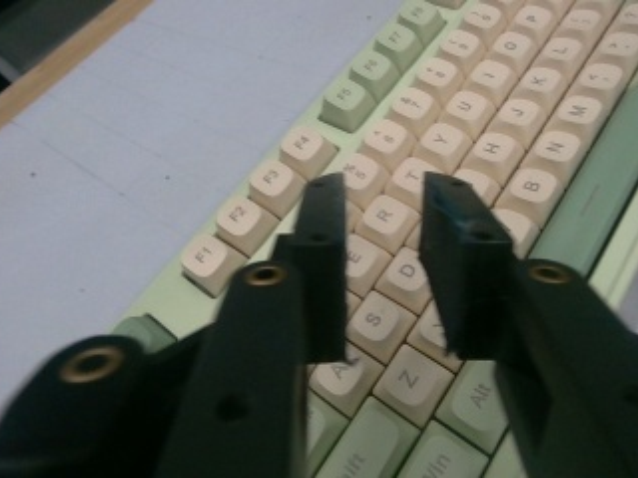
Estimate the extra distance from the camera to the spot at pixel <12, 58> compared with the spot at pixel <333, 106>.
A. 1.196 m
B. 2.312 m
A.
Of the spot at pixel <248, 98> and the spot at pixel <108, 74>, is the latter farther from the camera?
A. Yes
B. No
A.
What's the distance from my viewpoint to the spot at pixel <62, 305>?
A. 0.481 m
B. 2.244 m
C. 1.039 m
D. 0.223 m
D.
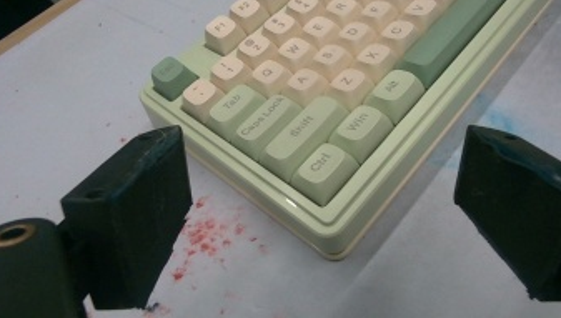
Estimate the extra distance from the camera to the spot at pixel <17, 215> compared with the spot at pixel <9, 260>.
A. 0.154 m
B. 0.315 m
A.
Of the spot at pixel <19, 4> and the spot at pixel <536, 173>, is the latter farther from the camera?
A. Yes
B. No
B.
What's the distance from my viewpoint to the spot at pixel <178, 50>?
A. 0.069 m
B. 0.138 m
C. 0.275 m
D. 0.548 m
C.
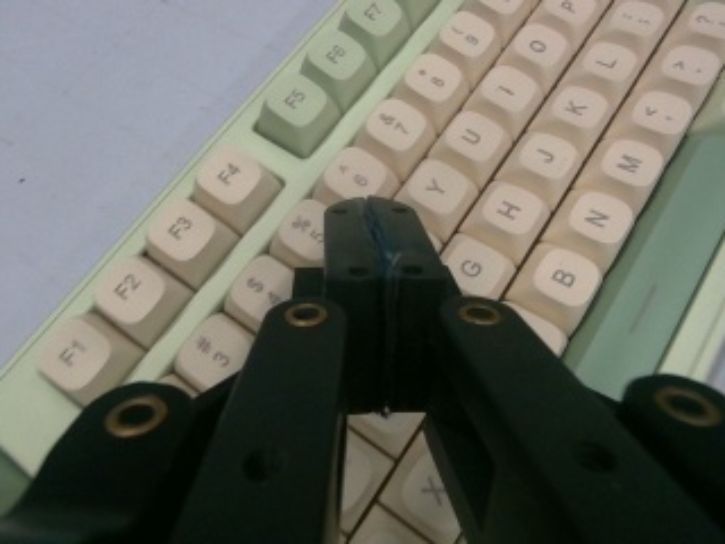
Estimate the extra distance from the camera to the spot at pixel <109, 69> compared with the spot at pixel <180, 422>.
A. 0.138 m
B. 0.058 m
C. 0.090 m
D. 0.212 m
A.
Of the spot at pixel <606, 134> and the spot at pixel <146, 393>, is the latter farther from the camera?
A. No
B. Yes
A.
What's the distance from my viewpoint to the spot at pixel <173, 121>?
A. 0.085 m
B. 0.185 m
B.
